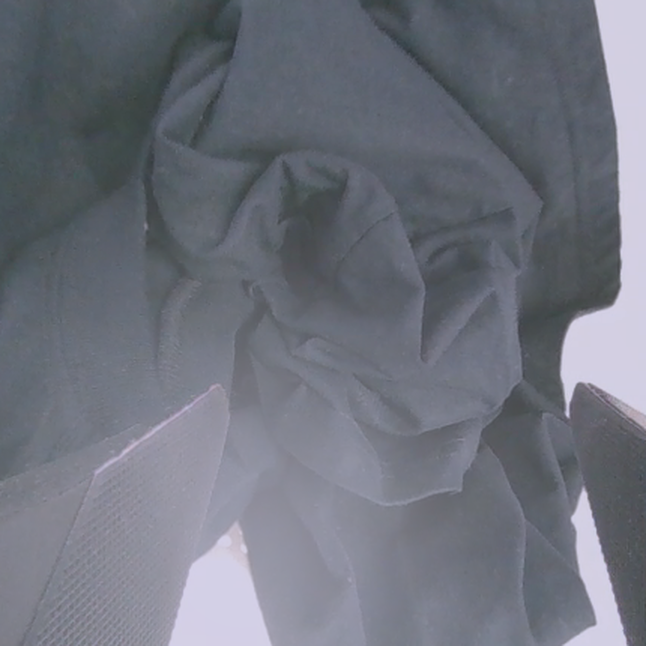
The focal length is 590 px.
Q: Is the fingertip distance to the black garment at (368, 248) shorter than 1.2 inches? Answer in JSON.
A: {"answer": false}
